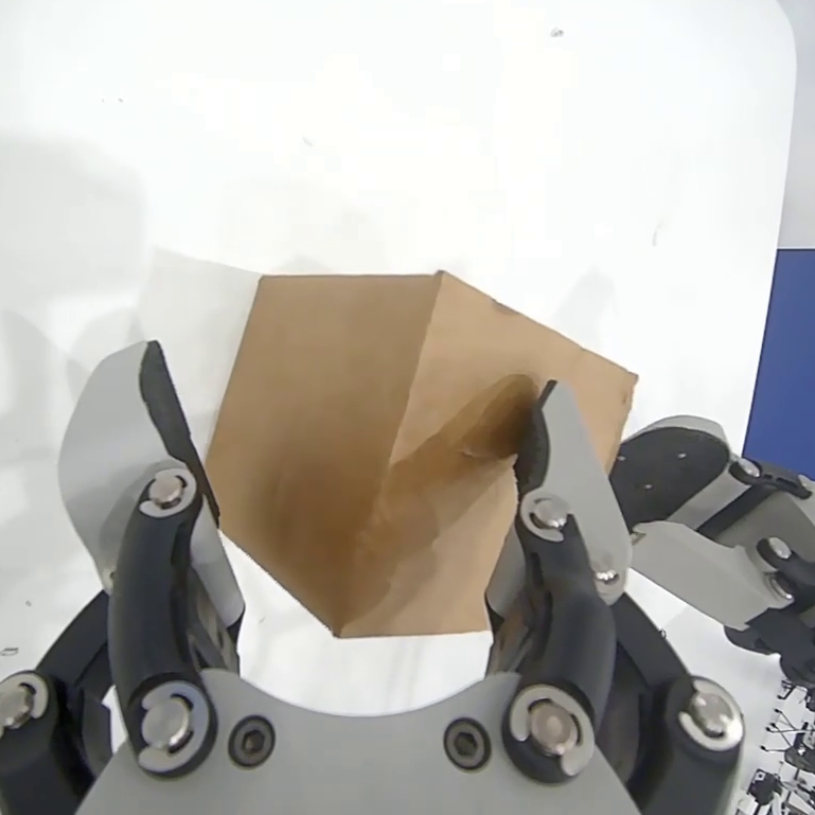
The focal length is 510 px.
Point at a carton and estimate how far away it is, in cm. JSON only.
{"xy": [353, 455], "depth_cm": 11.2}
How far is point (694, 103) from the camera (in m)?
0.337
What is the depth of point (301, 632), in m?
0.204
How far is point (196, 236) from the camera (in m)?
0.150
